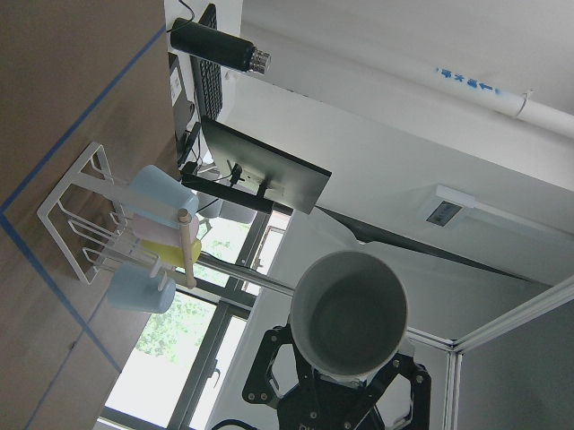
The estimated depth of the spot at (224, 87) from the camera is 1.475 m.
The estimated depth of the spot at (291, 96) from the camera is 2.305 m.
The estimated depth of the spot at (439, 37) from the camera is 2.487 m.
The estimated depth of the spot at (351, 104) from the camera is 2.291 m.
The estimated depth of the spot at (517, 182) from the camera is 2.292 m.
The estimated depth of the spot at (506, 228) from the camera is 2.605 m.
